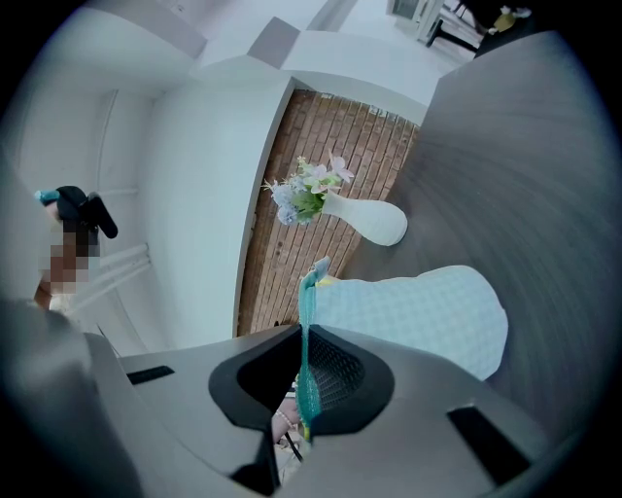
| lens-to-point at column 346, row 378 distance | 6.4 centimetres |
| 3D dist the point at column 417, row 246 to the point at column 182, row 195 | 146.6 centimetres |
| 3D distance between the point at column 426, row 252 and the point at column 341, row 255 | 74.4 centimetres |
